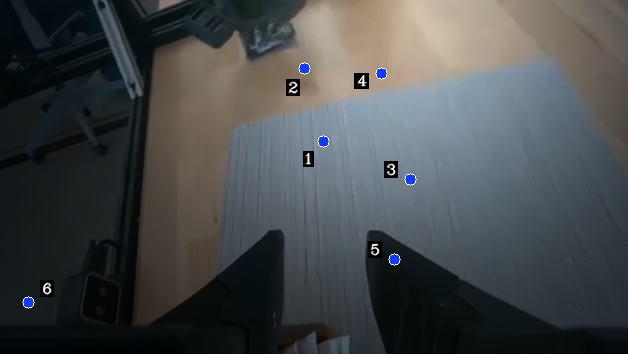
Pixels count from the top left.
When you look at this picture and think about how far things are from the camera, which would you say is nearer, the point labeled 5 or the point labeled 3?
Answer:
point labeled 5
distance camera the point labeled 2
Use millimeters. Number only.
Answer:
484
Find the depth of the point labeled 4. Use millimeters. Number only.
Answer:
448
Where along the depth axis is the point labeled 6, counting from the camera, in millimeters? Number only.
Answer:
1381
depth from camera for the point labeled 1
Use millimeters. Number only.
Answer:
411
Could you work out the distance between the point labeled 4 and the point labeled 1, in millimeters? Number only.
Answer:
113
